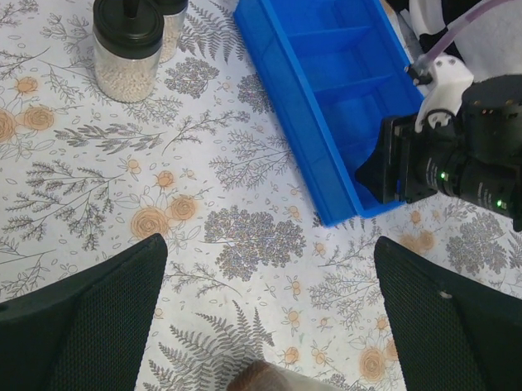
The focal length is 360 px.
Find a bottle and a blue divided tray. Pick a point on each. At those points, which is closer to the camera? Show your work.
Bottle: at (129, 29), depth ≈ 32.1 cm
Blue divided tray: at (327, 52), depth ≈ 53.8 cm
Compare the depths: 32.1 < 53.8
Closer to the camera: bottle
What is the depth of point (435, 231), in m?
0.558
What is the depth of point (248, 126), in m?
0.471
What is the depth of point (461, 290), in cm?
8.8
